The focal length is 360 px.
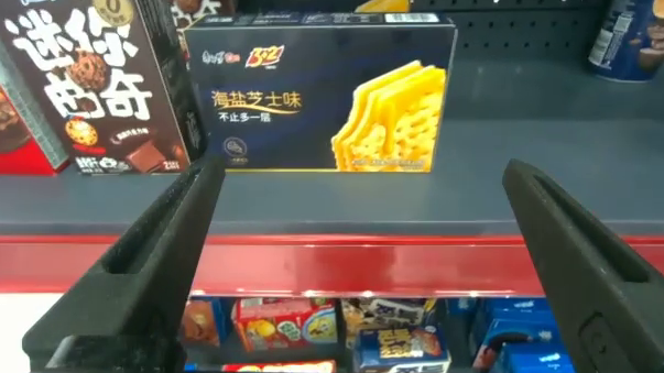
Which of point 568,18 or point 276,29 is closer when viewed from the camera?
point 276,29

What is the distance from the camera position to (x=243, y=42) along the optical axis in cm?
21.5

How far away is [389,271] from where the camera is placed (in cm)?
22.3

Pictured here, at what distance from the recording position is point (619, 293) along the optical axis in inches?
2.93

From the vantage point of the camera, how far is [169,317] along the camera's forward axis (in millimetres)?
87

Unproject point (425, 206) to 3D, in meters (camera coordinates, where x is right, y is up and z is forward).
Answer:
(0.061, -0.013, 0.236)

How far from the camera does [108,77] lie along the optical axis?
22.1cm

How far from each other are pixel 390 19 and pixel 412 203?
0.114 m

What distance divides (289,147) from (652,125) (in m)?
0.314

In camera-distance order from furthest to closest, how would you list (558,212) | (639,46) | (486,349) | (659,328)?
(486,349)
(639,46)
(558,212)
(659,328)

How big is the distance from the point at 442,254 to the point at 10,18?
282 mm

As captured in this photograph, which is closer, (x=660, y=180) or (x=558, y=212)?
(x=558, y=212)

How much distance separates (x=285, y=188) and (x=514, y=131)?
203mm

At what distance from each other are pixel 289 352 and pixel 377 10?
1.653 ft

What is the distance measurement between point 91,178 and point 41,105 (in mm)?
58

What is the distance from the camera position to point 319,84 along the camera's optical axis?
227 mm

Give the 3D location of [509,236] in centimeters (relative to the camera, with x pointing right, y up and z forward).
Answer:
(11.0, -3.1, 22.2)

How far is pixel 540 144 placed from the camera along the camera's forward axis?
11.48 inches

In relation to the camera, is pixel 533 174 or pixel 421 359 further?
pixel 421 359

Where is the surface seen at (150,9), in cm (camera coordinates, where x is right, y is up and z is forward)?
(-10.4, 10.2, 20.9)

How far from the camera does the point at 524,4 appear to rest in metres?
0.410

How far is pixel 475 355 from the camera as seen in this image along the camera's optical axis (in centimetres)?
52.9

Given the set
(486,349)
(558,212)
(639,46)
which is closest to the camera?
(558,212)
